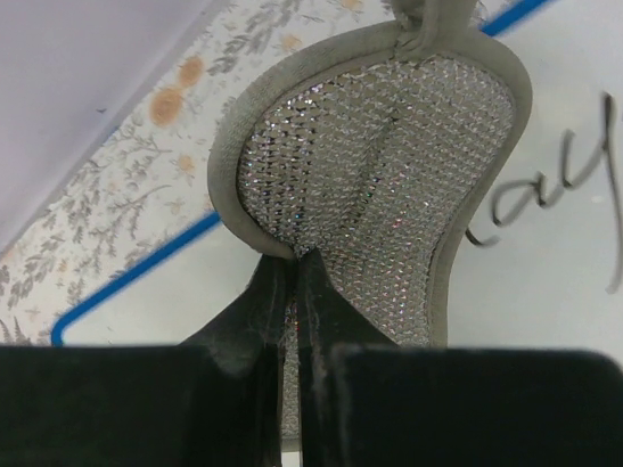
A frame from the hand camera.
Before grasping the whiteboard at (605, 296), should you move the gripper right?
Yes
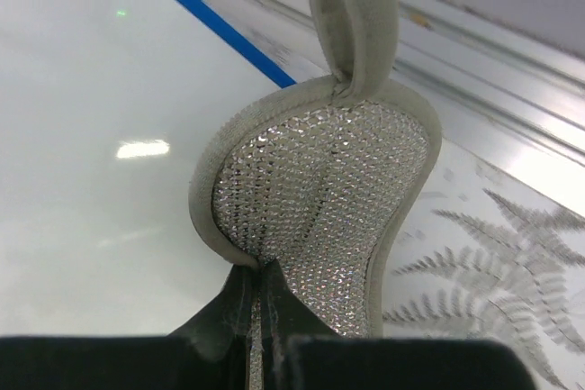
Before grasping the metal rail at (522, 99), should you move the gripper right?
Yes
